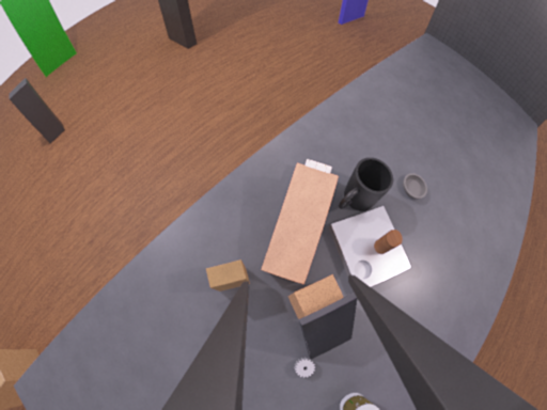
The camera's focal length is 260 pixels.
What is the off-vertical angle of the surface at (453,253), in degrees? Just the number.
90
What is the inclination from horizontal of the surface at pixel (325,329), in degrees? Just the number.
58
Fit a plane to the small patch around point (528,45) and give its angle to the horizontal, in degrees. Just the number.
90
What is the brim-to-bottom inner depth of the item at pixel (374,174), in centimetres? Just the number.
8.4
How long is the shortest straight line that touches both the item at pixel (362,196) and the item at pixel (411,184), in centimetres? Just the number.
6.8
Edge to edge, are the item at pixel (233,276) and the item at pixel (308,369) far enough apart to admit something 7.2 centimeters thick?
Yep.
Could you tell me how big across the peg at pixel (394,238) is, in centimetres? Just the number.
3.0
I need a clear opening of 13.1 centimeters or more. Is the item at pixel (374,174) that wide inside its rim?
Nope.
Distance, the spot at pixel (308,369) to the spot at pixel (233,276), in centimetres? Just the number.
19.9
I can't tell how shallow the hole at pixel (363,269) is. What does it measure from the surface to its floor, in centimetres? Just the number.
1.2
